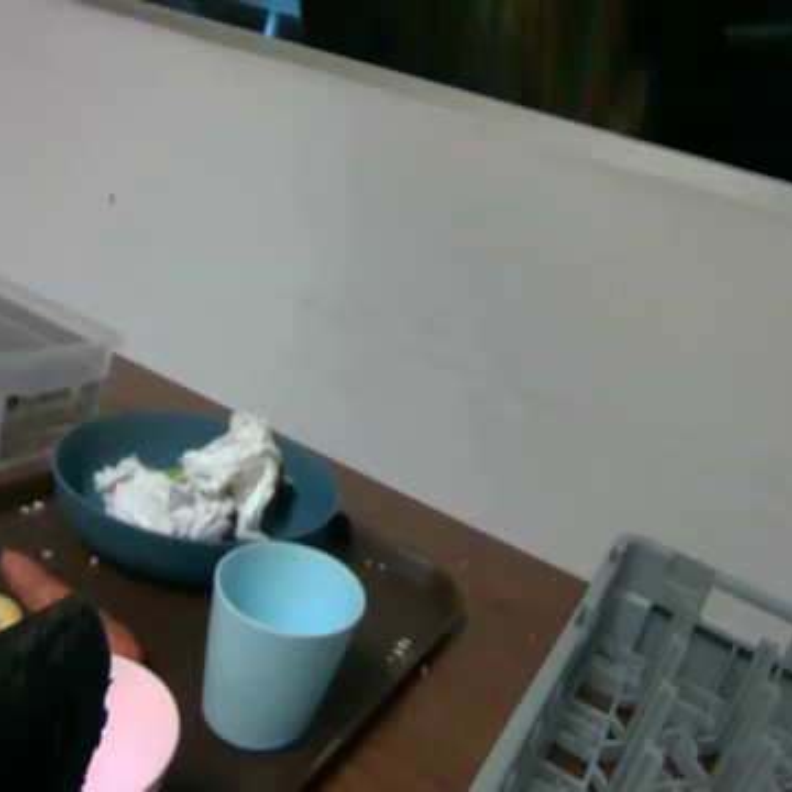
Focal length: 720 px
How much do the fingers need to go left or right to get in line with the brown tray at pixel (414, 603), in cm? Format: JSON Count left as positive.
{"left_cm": 2.3}
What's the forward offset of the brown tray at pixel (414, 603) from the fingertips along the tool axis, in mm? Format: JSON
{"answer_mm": 342}
